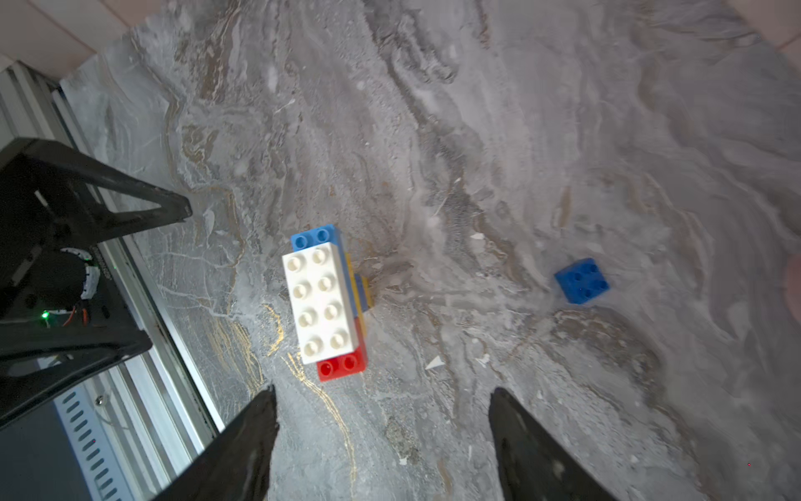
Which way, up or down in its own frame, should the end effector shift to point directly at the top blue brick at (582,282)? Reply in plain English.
It's down.
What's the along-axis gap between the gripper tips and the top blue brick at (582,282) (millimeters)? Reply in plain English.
166 mm from the fingertips.
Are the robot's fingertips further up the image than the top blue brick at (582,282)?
No.
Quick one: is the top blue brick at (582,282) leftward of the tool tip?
No.
